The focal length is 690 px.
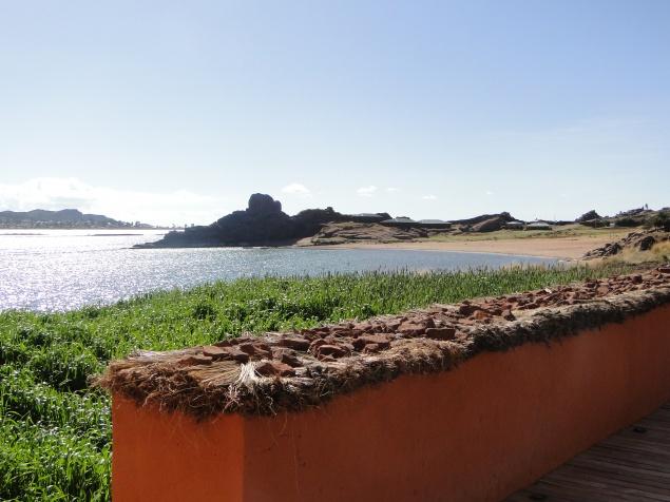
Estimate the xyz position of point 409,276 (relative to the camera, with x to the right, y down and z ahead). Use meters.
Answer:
(2.21, 0.76, 20.38)

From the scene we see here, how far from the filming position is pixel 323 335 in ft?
12.0

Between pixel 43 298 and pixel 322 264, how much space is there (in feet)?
69.0

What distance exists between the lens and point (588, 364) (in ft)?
15.0

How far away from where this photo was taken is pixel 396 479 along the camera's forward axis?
296 cm

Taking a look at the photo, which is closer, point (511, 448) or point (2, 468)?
point (511, 448)

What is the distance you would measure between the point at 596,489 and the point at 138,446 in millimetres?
2643

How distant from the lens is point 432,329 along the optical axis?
3449mm

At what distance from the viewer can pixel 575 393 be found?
4.43m

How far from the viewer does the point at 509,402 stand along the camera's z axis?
3771 millimetres

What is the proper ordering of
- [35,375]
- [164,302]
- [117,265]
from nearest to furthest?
1. [35,375]
2. [164,302]
3. [117,265]

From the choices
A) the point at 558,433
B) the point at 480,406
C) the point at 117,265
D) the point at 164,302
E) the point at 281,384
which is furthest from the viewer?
the point at 117,265

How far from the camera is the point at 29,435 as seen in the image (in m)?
5.84

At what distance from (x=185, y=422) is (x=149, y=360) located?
401 millimetres

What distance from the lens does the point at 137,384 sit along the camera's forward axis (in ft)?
8.40

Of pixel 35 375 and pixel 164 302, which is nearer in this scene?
pixel 35 375

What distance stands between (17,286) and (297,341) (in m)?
47.4

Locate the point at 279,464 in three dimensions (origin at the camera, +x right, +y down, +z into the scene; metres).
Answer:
(-0.19, 0.74, 2.38)

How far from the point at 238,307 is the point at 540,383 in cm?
917

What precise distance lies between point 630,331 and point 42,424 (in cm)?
516

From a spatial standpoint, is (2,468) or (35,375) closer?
(2,468)

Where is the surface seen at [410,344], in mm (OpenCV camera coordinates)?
(347, 426, 3148)

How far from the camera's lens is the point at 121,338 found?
9.86m
